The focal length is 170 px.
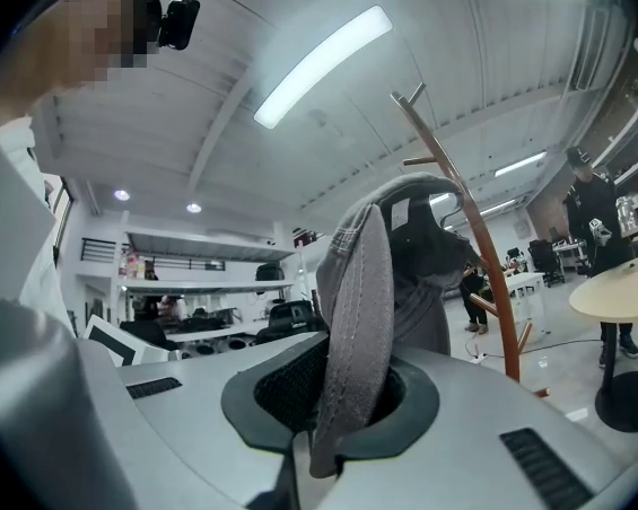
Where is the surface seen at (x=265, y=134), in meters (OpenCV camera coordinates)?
(-0.576, -1.251, 1.537)

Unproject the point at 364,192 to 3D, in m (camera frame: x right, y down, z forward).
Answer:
(0.799, -1.126, 2.869)

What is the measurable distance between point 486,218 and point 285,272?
4.73m

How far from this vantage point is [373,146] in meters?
1.85

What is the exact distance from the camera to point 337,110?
1352mm

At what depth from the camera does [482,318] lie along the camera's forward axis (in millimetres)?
2058

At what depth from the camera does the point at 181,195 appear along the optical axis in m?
1.87

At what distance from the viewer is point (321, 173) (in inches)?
89.47

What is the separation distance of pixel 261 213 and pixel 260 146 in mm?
1111

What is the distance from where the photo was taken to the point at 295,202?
2.91m

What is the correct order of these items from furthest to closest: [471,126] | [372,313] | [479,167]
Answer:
[479,167]
[471,126]
[372,313]

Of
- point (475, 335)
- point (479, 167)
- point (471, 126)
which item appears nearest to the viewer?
point (471, 126)

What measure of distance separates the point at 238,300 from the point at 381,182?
538.4 centimetres

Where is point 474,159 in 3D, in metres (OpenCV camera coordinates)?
(2.619, -1.634, 1.979)

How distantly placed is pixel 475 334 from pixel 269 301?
124.48 inches

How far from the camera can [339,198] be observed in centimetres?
260.3

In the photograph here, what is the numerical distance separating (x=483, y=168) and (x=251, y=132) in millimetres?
3905

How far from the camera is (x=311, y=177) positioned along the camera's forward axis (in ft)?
7.68

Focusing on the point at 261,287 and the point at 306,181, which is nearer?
the point at 261,287

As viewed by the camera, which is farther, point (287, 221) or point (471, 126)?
point (287, 221)

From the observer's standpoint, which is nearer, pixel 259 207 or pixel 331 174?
pixel 331 174

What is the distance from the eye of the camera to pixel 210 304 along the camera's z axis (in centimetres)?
500.1

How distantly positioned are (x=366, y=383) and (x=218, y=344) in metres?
1.99
